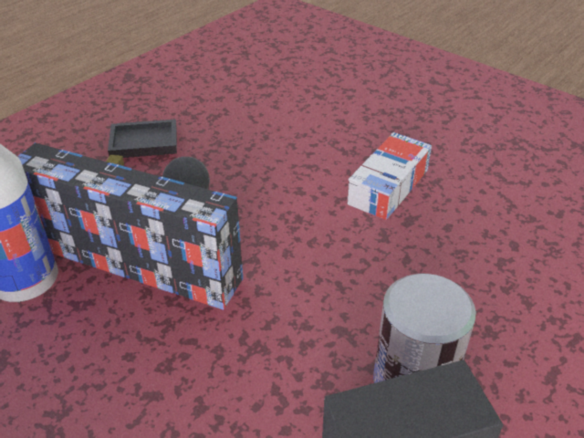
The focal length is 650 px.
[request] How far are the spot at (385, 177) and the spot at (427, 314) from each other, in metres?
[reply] 0.276 m
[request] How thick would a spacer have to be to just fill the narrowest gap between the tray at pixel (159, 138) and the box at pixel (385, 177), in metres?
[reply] 0.244 m
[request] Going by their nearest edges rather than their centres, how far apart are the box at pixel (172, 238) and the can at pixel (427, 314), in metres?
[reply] 0.165 m
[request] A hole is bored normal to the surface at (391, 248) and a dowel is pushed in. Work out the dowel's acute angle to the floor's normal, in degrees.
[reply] 0°
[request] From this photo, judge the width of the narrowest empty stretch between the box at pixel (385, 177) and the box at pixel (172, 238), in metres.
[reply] 0.172 m
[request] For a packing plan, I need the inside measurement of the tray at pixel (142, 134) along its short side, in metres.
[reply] 0.052 m
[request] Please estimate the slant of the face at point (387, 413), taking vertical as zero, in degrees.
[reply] 90°
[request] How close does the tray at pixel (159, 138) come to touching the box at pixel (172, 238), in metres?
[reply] 0.129 m
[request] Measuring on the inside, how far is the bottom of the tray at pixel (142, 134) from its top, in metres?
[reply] 0.008 m
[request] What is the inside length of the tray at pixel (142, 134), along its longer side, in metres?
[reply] 0.077 m
